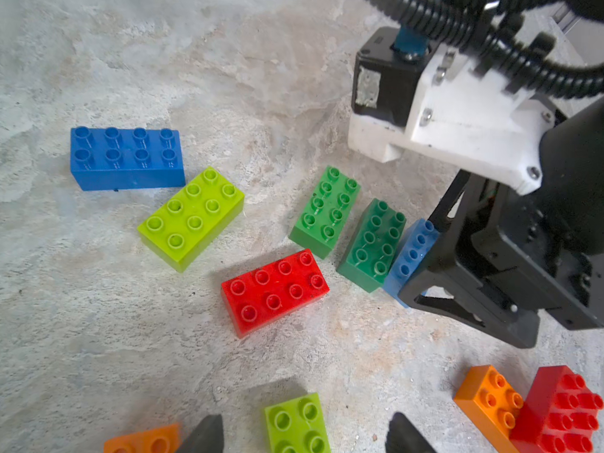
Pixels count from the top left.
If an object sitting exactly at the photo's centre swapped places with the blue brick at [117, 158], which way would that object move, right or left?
left
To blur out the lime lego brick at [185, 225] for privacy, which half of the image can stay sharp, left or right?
right
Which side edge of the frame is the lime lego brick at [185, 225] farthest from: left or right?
right
